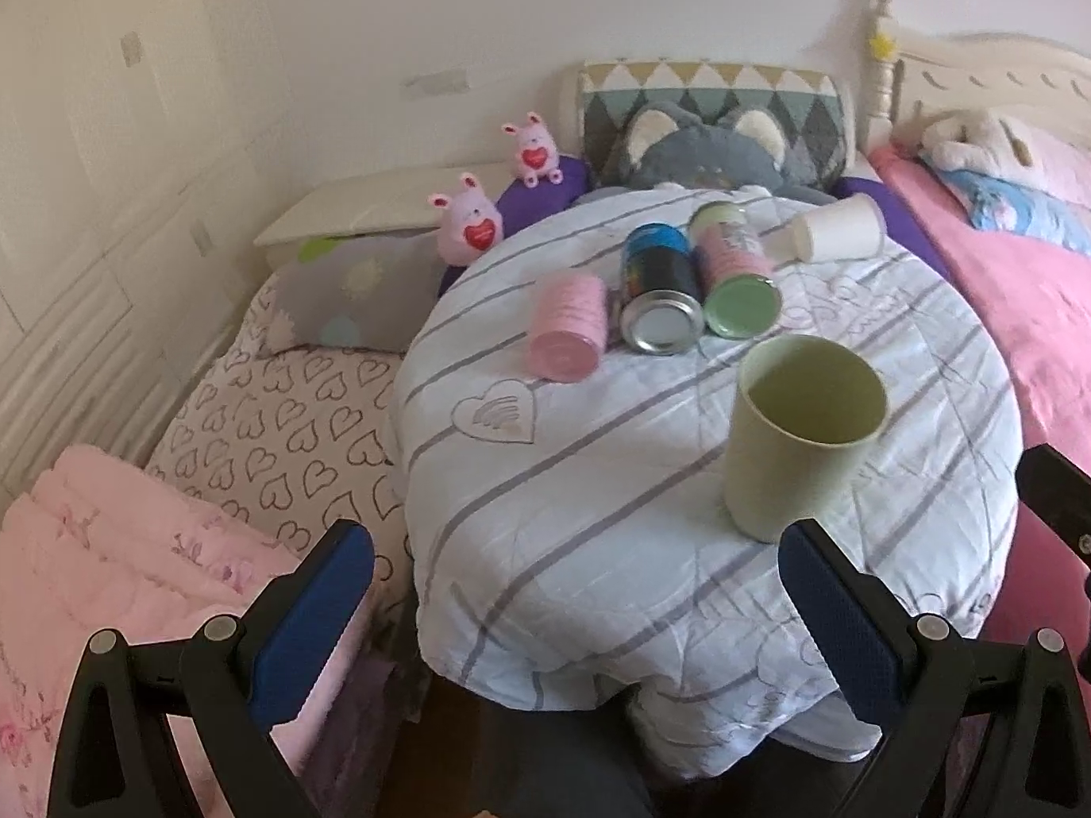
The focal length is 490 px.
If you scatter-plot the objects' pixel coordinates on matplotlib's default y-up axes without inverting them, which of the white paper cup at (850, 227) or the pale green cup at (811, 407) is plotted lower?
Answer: the white paper cup
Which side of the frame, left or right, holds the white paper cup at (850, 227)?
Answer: right
